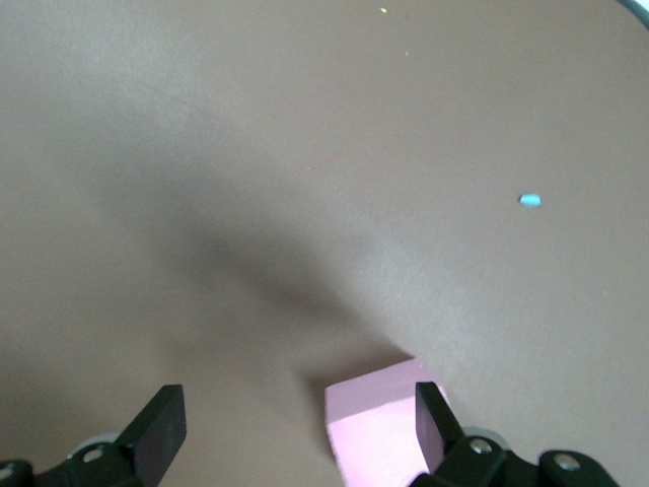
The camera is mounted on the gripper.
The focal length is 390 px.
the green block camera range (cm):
Not in frame
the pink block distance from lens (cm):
19
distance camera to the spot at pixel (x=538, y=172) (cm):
26
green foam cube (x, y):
Not found
